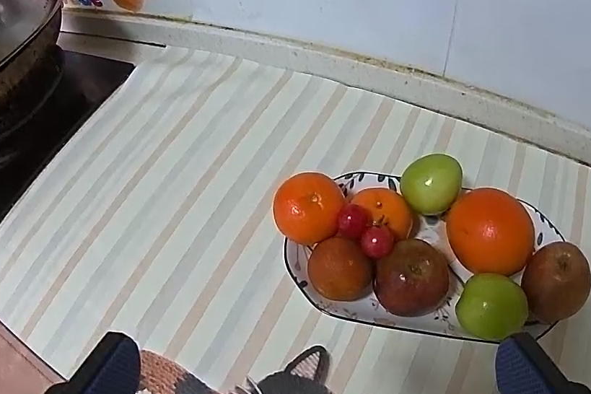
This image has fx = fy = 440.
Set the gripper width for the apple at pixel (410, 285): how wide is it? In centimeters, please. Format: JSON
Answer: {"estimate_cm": 6.1}
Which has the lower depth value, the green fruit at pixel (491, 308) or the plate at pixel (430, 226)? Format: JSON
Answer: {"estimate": "green fruit"}
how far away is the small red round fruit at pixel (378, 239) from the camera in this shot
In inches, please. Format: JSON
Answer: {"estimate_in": 14.1}
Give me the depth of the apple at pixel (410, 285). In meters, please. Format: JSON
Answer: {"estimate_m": 0.344}
